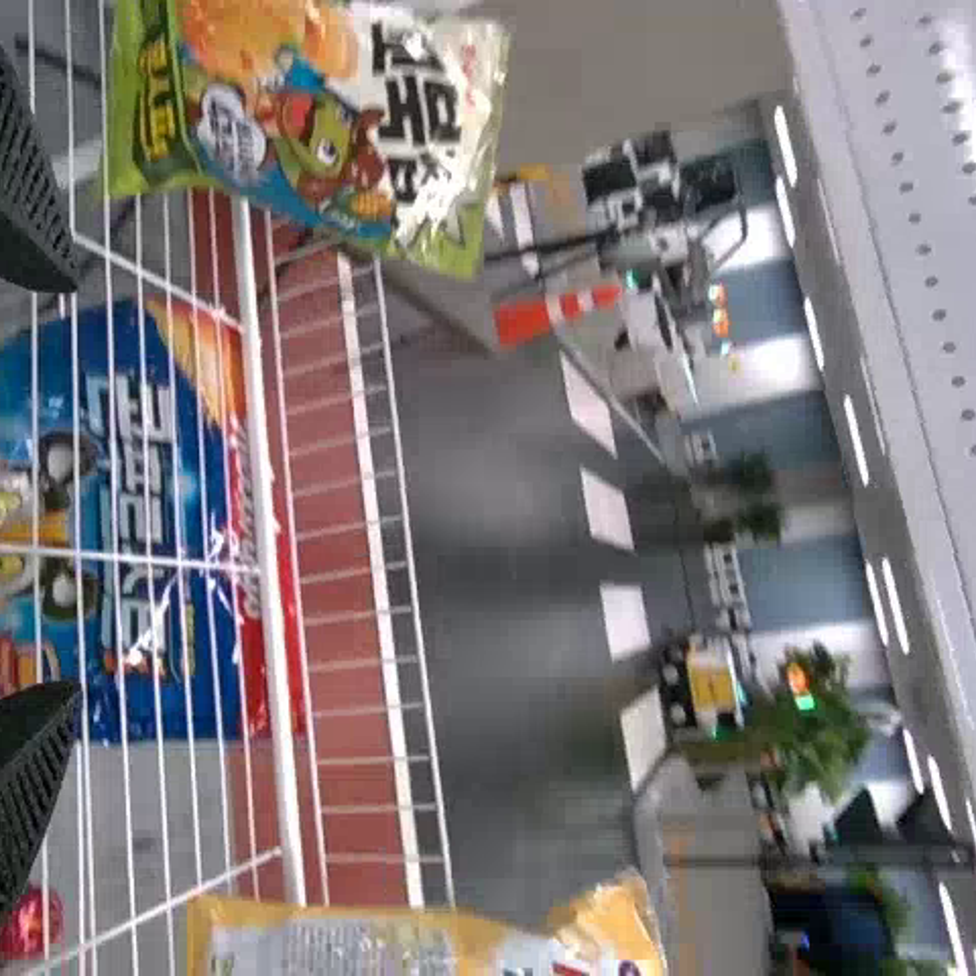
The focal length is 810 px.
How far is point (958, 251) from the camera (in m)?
0.36
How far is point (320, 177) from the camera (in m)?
0.45
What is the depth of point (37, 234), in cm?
13.6
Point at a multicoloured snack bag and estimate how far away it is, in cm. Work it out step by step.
Pixel: (338, 112)
Opposite edges: (112, 94), (494, 150)
Apparent size = sqrt((494 - 112)^2 + (150 - 94)^2) = 386 px
Real size ≈ 22.4 cm
Distance from the camera = focal length * real size / apparent size = 810 * 22.4 / 386 = 47.0 cm
